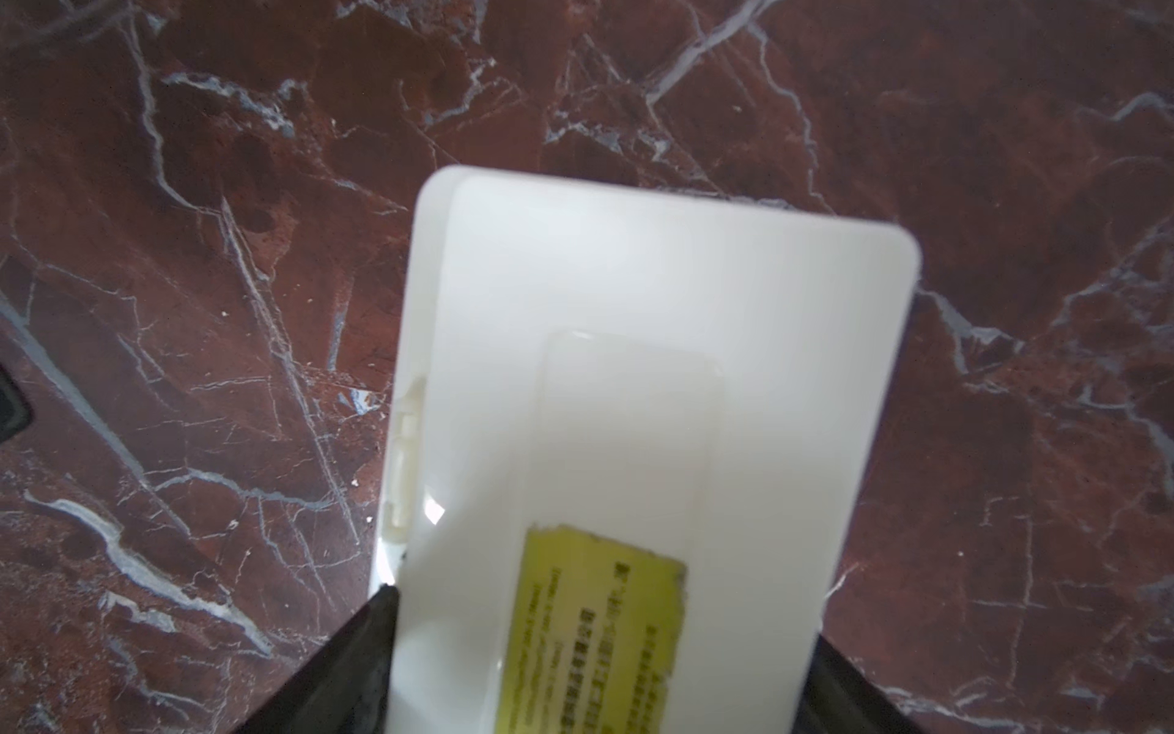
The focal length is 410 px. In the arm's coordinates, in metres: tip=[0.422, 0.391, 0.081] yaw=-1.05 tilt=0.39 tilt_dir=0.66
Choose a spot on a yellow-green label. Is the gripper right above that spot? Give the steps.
Yellow-green label: at (601, 592)
Going straight down, the gripper lands at: (594, 607)
Offset right in the picture: about 0.001 m
Offset up in the picture: about 0.017 m
Picture right, in the arm's axes = (cos(yaw), sin(yaw)) = (cos(-1.05), sin(-1.05)) = (0.498, -0.867)
Picture up, in the arm's axes = (-sin(yaw), cos(yaw)) = (0.867, 0.498)
Move = offset right * picture right + offset up * picture up = 0.001 * (0.498, -0.867) + 0.017 * (0.867, 0.498) = (0.015, 0.008) m
New position = tip + move = (0.422, 0.391) + (0.015, 0.008) = (0.437, 0.399) m
Length of the move = sqrt(0.015^2 + 0.008^2) = 0.017 m
Lined up (within 0.02 m)? 0.017 < 0.02, so yes
